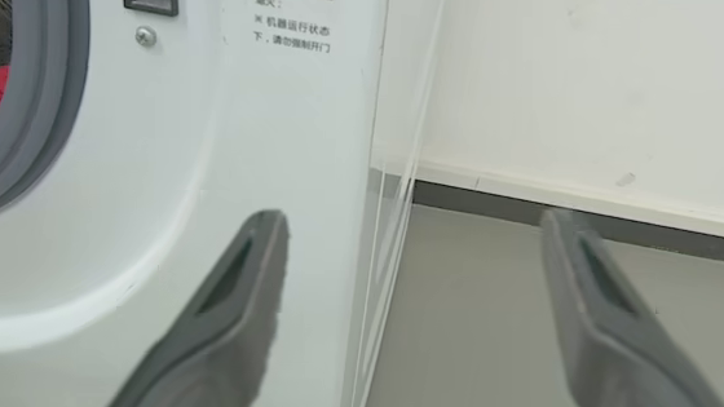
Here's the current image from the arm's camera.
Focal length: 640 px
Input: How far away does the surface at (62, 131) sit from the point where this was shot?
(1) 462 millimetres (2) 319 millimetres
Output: (2)
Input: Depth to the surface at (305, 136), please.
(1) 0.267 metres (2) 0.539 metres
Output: (1)
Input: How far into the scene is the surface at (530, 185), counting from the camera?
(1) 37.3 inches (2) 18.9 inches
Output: (1)
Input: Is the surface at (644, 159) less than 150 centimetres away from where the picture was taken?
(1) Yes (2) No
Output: (1)
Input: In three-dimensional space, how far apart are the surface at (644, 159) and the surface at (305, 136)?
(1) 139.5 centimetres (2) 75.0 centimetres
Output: (2)
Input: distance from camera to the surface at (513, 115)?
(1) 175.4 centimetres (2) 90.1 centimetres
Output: (2)
